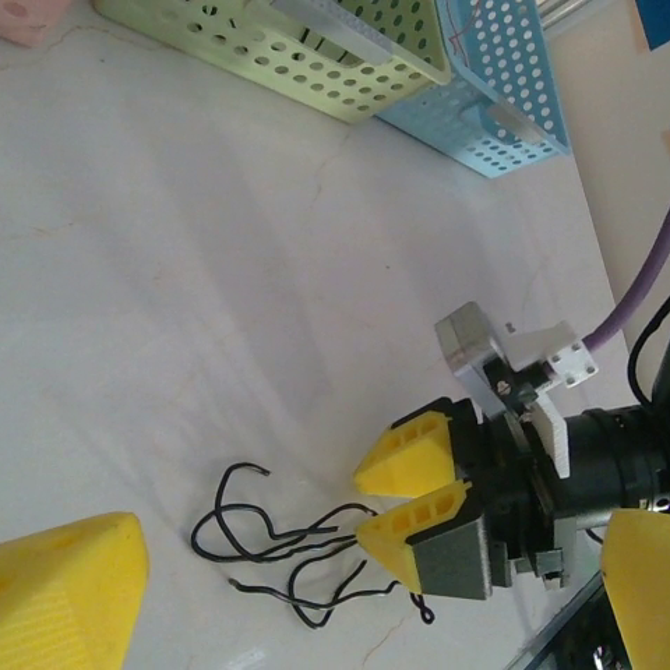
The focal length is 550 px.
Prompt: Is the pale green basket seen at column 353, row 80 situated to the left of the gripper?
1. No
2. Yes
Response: 2. Yes

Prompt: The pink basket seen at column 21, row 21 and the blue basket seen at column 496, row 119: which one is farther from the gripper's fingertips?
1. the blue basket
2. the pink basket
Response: 1. the blue basket

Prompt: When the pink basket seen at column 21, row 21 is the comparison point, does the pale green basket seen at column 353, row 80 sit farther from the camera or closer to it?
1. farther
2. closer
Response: 1. farther

